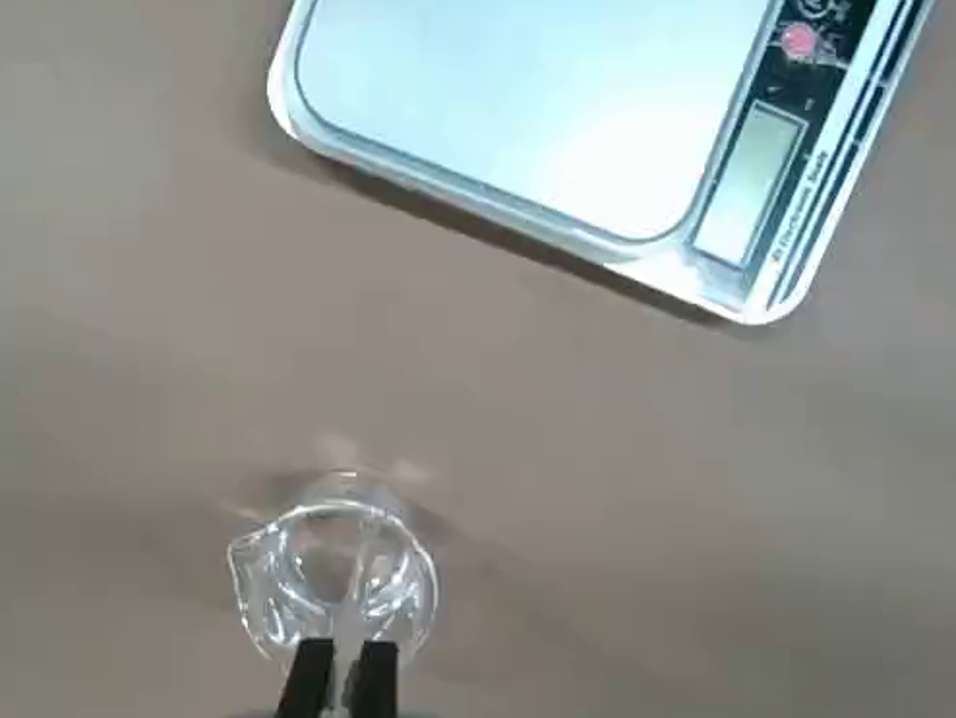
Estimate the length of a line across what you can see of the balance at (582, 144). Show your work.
Real size ≈ 20.1 cm
Opposite edges: (302, 144), (873, 144)
Size in pixels = 873 - 302 = 571 px
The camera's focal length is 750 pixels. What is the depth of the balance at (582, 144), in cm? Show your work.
Distance = focal length * real size / size in pixels = 750 * 20.1 / 571 = 26.4 cm
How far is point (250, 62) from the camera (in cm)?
27.3
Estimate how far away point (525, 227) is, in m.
0.258
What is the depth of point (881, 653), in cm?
30.5
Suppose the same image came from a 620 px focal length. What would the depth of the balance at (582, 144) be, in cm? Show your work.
Distance = focal length * real size / size in pixels = 620 * 20.1 / 571 = 21.8 cm
